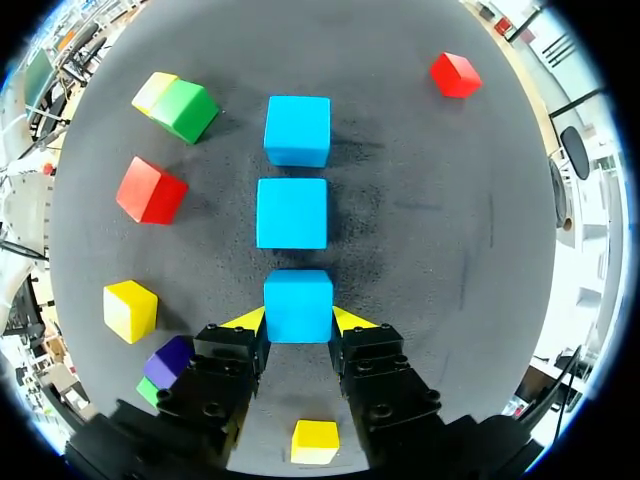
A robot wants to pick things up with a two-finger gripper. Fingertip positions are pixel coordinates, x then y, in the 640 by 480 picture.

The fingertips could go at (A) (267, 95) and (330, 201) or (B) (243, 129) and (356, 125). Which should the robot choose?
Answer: B

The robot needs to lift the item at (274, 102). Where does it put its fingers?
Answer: [[253, 138], [345, 143]]

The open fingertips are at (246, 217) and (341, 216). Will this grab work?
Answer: Yes

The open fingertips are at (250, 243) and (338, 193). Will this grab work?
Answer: Yes

